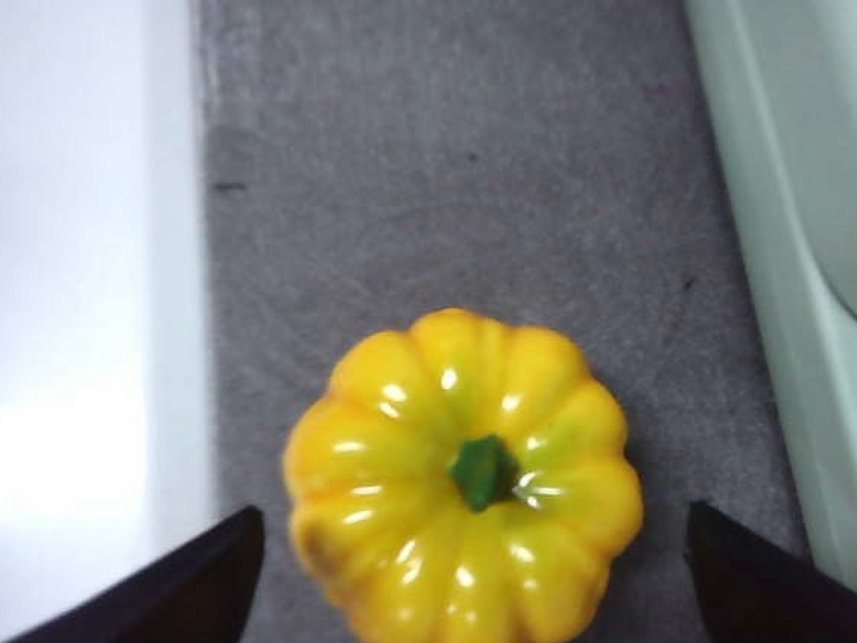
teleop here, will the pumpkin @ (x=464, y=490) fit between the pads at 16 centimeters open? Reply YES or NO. YES
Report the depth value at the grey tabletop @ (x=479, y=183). Looks like 21.2 centimeters.
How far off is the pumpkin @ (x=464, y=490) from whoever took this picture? That's 13.9 centimeters.
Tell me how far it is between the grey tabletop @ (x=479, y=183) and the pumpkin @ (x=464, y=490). Around 11.0 centimeters, point to point.
